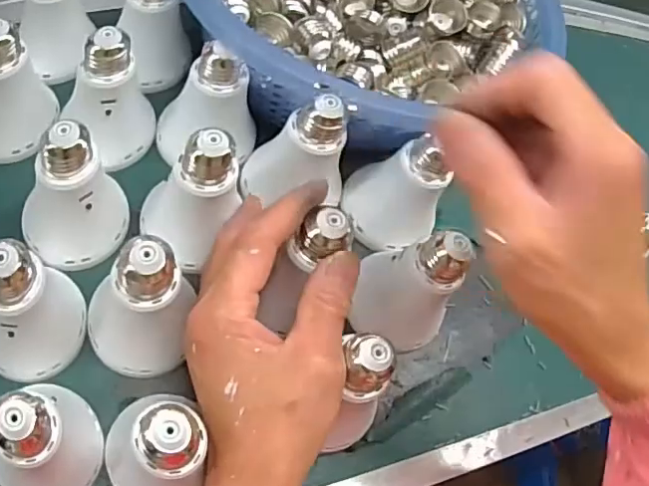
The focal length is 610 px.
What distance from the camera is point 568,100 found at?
21.4 centimetres

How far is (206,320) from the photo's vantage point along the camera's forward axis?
0.262 metres

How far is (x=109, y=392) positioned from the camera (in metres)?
0.316

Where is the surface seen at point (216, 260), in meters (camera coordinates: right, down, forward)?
(-0.053, 0.008, 0.298)

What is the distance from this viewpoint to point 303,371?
0.840 ft

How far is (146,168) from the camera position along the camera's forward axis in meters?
0.381

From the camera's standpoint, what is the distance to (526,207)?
21.5 cm

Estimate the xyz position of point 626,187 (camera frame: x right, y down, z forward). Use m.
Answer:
(0.110, -0.024, 0.207)

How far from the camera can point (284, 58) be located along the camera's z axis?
324mm

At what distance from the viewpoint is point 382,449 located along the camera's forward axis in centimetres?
34.3

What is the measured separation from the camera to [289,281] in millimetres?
323
